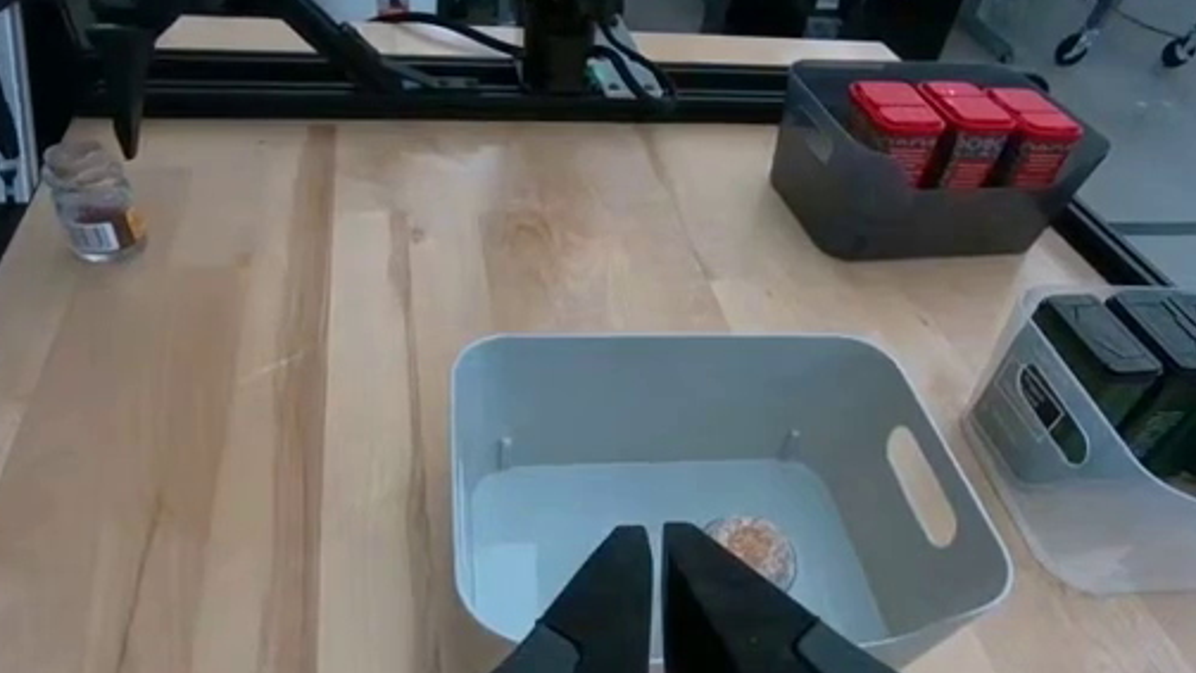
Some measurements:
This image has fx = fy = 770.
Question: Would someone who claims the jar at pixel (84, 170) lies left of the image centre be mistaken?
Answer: no

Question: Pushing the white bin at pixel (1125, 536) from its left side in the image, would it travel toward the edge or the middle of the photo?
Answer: the edge

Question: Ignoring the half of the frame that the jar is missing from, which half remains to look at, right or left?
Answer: left

